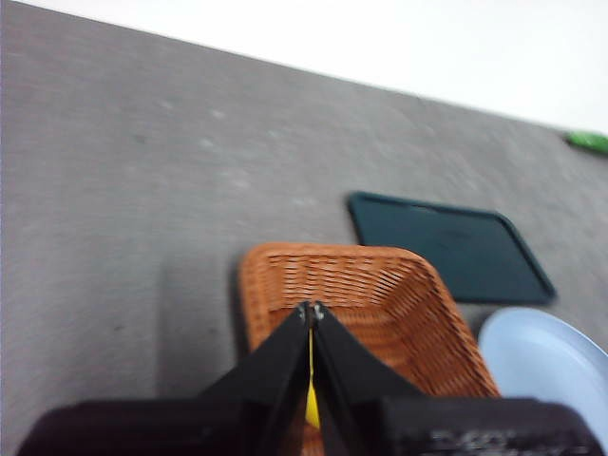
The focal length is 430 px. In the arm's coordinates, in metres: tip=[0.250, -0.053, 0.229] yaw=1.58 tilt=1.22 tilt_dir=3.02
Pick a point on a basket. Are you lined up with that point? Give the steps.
Basket: at (385, 292)
Where the gripper would land, going straight down: below the image
Offset right in the image ≈ 0.144 m
Offset up in the image ≈ 0.198 m
Image right, in the arm's axes = (cos(yaw), sin(yaw)) = (cos(1.58), sin(1.58)) = (-0.009, 1.000)
Image up, in the arm's axes = (-sin(yaw), cos(yaw)) = (-1.000, -0.009)
Move = offset right * image right + offset up * image up = 0.144 * (-0.009, 1.000) + 0.198 * (-1.000, -0.009) = (-0.199, 0.142) m
Target = tip + move = (0.250, -0.053) + (-0.199, 0.142) = (0.051, 0.089) m
Length of the move = sqrt((-0.199)^2 + 0.142^2) = 0.244 m
Lined up (within 0.02 m)? 0.244 >= 0.02, so no
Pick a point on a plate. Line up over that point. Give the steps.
Plate: at (539, 358)
Where the gripper would land, going straight down: below the image
Offset right in the image ≈ 0.336 m
Offset up in the image ≈ 0.175 m
Image right, in the arm's axes = (cos(yaw), sin(yaw)) = (cos(1.58), sin(1.58)) = (-0.009, 1.000)
Image up, in the arm's axes = (-sin(yaw), cos(yaw)) = (-1.000, -0.009)
Move = offset right * image right + offset up * image up = 0.336 * (-0.009, 1.000) + 0.175 * (-1.000, -0.009) = (-0.178, 0.334) m
Target = tip + move = (0.250, -0.053) + (-0.178, 0.334) = (0.072, 0.281) m
Length of the move = sqrt((-0.178)^2 + 0.334^2) = 0.378 m
Lined up before moving (within 0.02 m)? 0.378 >= 0.02, so no
